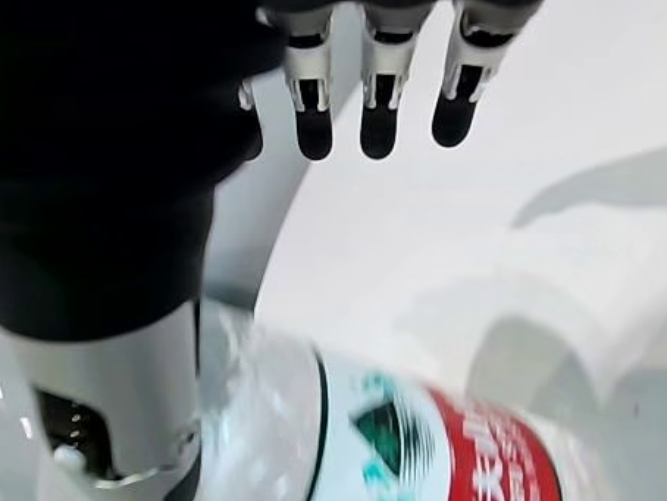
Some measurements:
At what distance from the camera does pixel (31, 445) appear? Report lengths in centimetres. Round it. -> 8 cm.
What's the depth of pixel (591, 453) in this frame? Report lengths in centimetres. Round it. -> 19 cm.
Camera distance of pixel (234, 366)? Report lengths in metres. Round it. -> 0.10 m.
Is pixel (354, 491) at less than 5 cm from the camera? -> Nope.
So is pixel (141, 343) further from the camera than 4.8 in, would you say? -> Nope.
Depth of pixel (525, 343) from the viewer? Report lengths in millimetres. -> 238 mm.
